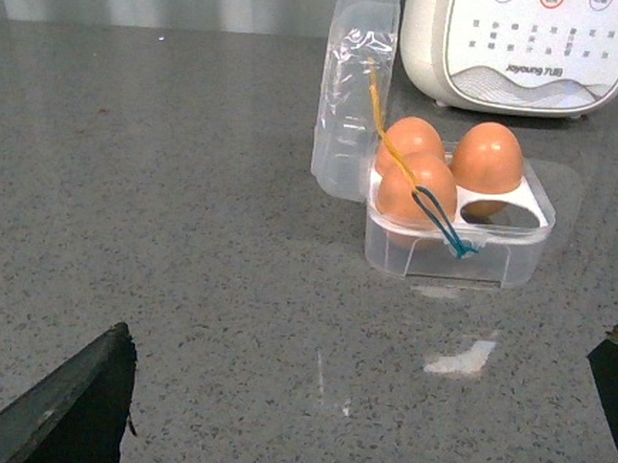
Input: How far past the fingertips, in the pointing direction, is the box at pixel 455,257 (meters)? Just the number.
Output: 0.176
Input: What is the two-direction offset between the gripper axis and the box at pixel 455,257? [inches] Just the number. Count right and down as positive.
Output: 2.7, 3.8
